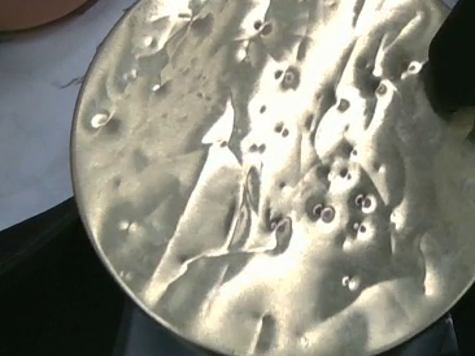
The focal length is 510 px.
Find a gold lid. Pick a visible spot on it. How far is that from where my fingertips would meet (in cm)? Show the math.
Where the fingertips would meet: at (293, 221), depth ≈ 14.9 cm
Gold lid: at (278, 195), depth ≈ 9.2 cm
Ahead = object depth - fingertip depth = 9.2 - 14.9 = -5.7 cm
Right of the fingertips ≈ 0.0 cm
Down from the fingertips ≈ -1.2 cm
Total distance = sqrt(ahead^2 + right^2 + down^2) = sqrt((-5.7)^2 + 0.0^2 + (-1.2)^2) = 5.8 cm
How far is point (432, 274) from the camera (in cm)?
9.0
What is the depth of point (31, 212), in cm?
14.8
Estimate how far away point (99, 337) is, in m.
0.11
